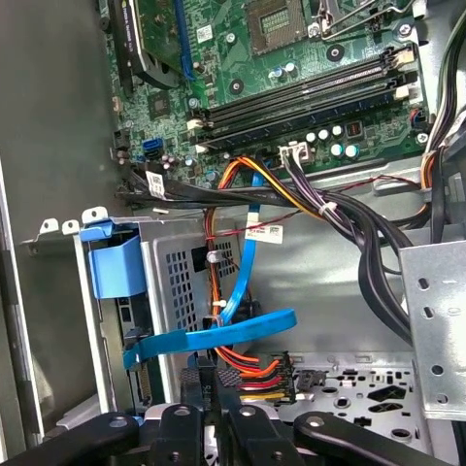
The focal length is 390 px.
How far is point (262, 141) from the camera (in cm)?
29.4
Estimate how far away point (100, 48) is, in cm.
36.1
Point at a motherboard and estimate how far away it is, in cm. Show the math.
Location: (220, 80)
Edges: (113, 93), (422, 93)
Span in pixels = 422 - 113 = 309 px
Real span: about 25.3 cm
Depth = focal length * real span / span in pixels = 390 * 25.3 / 309 = 31.9 cm
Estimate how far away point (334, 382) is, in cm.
27.2
